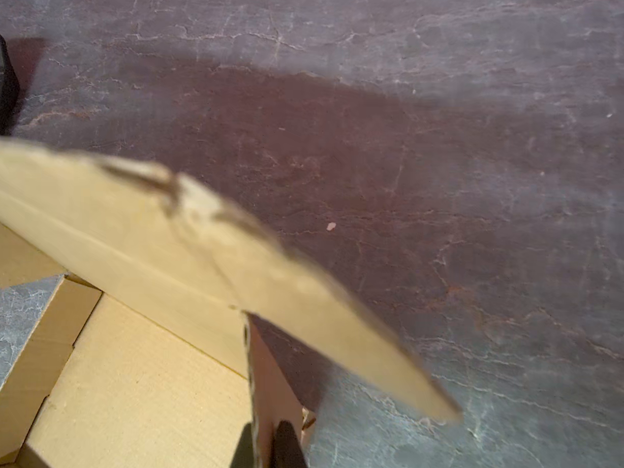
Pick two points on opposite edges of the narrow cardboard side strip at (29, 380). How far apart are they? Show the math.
True size ≈ 3.4 cm
Edge pixels: (10, 370), (49, 391)
Size in pixels = √((49 − 10)² + (391 − 370)²) = 44 px
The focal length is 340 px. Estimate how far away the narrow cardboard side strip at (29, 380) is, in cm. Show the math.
Distance = focal length × true size / size in pixels = 340 × 3.4 / 44 = 26.3 cm
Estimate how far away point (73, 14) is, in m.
0.431
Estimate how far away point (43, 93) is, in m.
0.396
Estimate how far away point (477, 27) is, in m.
0.290
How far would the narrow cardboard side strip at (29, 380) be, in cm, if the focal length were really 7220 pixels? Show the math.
Distance = focal length × true size / size in pixels = 7220 × 3.4 / 44 = 557.9 cm
